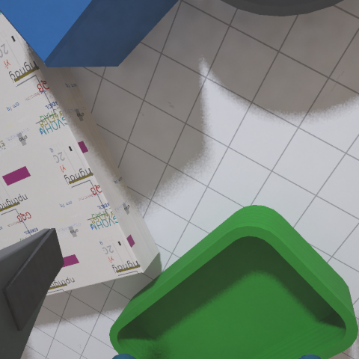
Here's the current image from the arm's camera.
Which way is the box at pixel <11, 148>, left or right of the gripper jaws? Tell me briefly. Pretty sure it's left.
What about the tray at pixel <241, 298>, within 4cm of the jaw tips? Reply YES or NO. NO
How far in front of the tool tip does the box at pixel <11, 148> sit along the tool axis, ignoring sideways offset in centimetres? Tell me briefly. Approx. 6.1cm.
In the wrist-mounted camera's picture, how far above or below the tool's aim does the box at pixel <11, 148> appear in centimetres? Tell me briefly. Shift 1.3cm up to line up.
